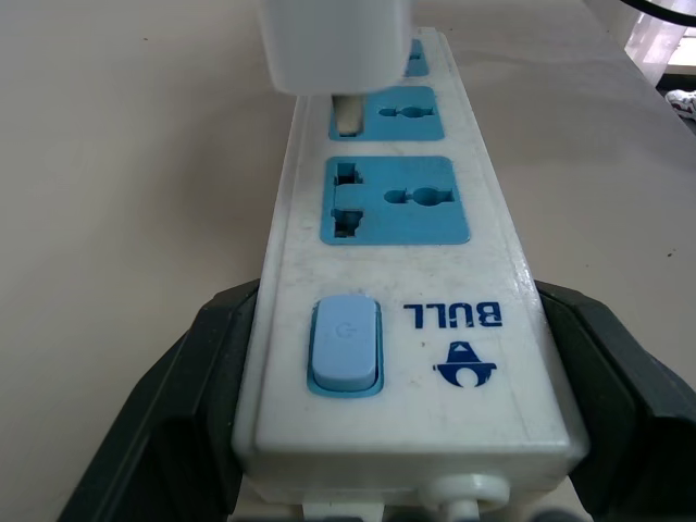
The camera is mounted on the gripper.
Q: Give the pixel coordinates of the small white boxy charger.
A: 335,41
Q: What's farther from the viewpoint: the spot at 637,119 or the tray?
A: Tray not visible
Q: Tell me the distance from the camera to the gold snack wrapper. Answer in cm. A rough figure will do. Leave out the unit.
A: No gold snack wrapper in this image
